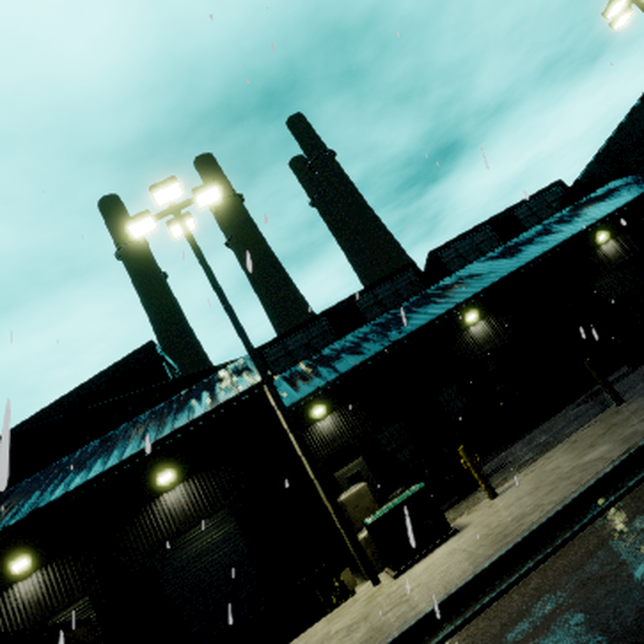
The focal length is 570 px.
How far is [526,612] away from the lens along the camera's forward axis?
6.48 metres

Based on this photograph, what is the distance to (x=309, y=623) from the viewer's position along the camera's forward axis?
72.7ft

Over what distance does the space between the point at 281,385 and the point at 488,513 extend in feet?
52.0

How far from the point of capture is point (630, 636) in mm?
4635

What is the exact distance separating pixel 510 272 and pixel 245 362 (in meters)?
11.8

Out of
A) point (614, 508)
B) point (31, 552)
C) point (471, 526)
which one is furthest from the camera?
point (31, 552)

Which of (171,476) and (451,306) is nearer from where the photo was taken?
(171,476)

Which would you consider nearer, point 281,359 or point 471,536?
point 471,536

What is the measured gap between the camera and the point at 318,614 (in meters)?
22.3

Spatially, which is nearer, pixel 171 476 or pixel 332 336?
pixel 171 476

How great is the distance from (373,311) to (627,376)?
53.6 feet

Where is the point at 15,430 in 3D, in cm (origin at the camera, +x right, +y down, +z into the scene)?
(-1120, 371, 2261)

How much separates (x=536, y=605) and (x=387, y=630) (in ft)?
8.48

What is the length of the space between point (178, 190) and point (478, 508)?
393 inches

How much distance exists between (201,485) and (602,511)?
16.3 meters

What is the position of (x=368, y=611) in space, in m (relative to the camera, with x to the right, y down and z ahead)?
(0.83, 4.71, 10.39)

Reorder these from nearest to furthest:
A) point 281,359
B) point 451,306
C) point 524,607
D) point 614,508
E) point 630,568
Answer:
point 630,568
point 524,607
point 614,508
point 451,306
point 281,359

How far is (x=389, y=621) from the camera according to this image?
8.74m

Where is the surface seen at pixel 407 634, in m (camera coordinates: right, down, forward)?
(1.10, 3.78, 7.72)

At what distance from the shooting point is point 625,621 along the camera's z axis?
4882mm

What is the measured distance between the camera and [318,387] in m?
22.7

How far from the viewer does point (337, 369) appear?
2370 cm

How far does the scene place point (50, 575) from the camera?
20813 mm
